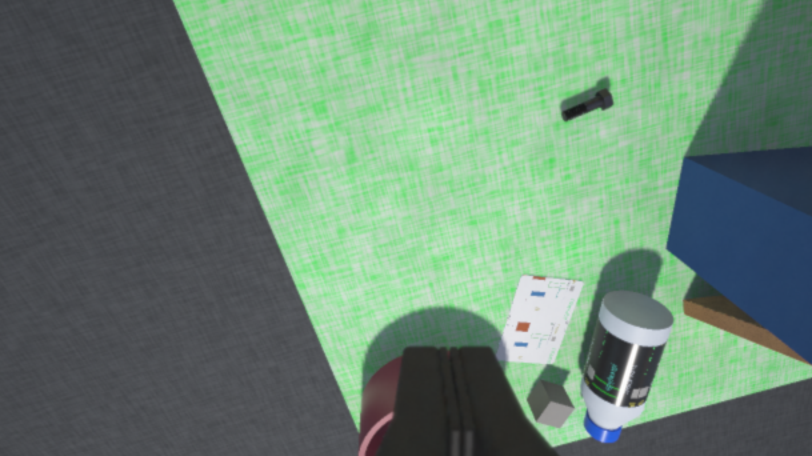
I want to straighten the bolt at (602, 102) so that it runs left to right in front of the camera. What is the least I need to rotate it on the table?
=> ~23°
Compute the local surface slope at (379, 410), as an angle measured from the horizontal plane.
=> ~89°
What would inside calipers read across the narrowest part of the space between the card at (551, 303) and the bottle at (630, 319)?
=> ~17 mm
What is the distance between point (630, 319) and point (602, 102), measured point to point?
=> ~163 mm
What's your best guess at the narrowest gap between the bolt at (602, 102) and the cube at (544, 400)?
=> ~234 mm
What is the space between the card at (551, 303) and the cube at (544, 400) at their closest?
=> ~18 mm
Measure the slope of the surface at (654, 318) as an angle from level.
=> ~90°
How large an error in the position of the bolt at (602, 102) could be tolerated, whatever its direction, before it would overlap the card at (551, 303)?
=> ~124 mm
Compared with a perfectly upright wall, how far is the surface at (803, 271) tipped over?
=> ~0°
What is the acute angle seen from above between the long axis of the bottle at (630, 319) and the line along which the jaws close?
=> ~87°
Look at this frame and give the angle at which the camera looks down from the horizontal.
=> ~63°
